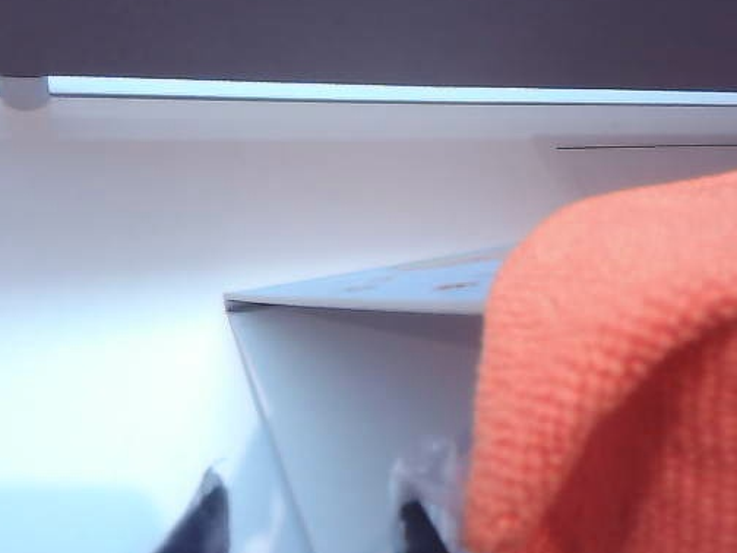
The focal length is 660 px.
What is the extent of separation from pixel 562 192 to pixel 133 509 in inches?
11.98

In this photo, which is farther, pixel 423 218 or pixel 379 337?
pixel 423 218

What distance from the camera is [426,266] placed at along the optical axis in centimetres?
33.4

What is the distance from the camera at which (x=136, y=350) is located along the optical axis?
0.286 metres

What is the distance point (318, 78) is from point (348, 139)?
4.0 centimetres

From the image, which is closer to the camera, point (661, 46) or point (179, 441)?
point (179, 441)

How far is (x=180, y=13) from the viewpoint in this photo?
328 millimetres

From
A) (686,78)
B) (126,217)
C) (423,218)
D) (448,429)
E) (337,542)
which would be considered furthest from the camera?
(686,78)

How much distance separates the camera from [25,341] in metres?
0.276

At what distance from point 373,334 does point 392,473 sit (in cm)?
6.7

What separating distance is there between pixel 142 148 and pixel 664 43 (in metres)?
0.344

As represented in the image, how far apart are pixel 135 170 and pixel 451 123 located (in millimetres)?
202

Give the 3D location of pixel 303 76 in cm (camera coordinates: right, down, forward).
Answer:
(-3.8, -11.7, 38.4)

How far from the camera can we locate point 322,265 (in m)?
0.339

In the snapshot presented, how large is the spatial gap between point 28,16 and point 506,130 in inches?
11.31

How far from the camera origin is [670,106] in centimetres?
51.3

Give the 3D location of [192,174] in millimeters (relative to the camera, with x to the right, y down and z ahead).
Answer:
(-94, -54, 352)

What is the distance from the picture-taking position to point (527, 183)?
418 millimetres

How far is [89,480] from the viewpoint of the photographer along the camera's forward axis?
25.2 centimetres

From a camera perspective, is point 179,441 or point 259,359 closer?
point 179,441

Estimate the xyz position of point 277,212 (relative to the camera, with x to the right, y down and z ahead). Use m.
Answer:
(-0.049, -0.034, 0.352)

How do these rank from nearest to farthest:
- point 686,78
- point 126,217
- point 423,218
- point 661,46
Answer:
point 126,217 < point 423,218 < point 661,46 < point 686,78

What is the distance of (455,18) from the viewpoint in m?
0.377
